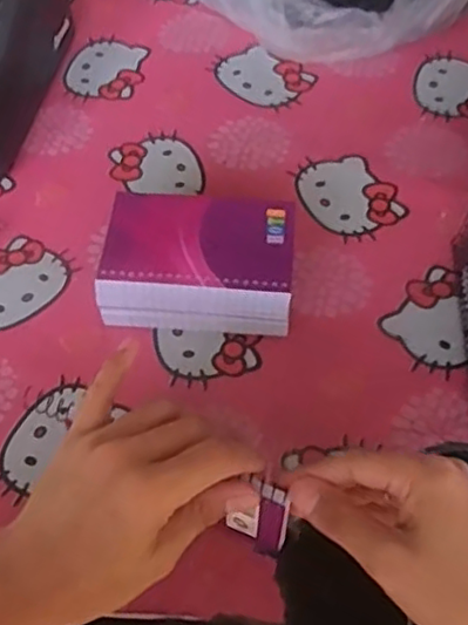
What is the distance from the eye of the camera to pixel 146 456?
0.346 metres

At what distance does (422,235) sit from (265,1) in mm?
274

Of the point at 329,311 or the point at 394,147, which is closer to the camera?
the point at 329,311

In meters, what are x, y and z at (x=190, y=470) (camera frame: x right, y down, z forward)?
(-0.021, 0.075, 0.351)

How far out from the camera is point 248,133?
63.7 cm

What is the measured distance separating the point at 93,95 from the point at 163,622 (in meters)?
0.460

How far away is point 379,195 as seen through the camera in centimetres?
59.7

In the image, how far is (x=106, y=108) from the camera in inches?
26.10

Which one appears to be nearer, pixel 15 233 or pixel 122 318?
pixel 122 318

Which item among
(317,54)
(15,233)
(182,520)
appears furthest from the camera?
(317,54)

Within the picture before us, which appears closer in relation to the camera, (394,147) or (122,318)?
(122,318)

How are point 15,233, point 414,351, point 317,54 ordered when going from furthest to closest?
1. point 317,54
2. point 15,233
3. point 414,351

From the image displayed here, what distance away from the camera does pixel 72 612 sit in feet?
1.113

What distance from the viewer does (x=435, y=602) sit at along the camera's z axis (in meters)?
0.333

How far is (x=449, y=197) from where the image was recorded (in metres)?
0.592

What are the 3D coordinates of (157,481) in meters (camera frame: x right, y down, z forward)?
(-0.036, 0.079, 0.344)

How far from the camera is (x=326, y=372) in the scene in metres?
0.510

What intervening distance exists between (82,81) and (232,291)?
0.311 m

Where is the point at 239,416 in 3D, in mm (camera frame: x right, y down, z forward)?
(4, 69, 489)

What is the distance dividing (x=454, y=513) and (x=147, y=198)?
0.306 m

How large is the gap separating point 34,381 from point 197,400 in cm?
11.4

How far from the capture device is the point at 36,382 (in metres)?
0.505

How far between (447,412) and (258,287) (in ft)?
0.490
